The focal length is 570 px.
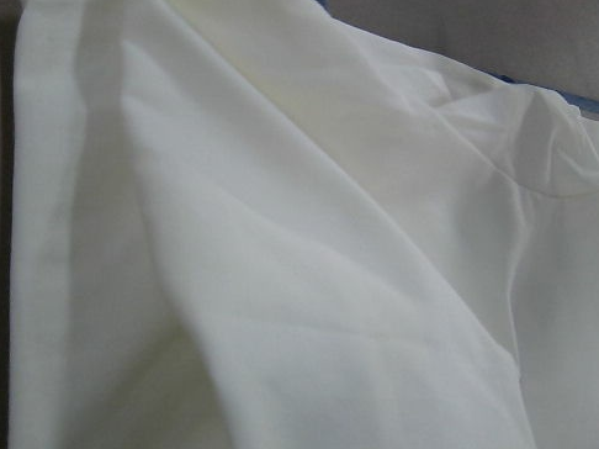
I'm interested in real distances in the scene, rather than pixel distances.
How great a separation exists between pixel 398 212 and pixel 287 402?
119 mm

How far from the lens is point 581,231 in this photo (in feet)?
1.038

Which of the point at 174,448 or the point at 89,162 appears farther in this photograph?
the point at 89,162

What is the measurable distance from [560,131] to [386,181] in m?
0.140

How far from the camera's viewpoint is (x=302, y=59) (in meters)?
0.240

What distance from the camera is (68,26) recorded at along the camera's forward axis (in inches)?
7.96

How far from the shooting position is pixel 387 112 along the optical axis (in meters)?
0.256

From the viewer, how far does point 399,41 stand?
0.990 ft

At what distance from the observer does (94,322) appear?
0.560 feet

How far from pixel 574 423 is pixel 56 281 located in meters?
0.233

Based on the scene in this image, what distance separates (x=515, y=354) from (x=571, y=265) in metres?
0.077

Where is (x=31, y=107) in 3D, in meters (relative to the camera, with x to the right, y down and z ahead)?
(-0.085, -0.037, 0.187)

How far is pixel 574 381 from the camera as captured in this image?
271mm

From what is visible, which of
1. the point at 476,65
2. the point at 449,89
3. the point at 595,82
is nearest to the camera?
the point at 449,89

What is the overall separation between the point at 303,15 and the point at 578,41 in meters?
0.260

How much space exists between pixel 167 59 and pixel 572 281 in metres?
0.229

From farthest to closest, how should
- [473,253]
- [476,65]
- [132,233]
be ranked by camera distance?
[476,65] → [473,253] → [132,233]

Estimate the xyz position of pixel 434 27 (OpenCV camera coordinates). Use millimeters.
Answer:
(75, -109, 323)

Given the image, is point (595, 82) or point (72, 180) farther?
point (595, 82)

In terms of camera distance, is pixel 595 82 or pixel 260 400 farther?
pixel 595 82

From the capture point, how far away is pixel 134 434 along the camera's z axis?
0.164m

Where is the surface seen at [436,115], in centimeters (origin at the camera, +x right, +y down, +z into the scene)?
(6.6, -5.2, 27.4)

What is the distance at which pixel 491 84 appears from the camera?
0.315 m
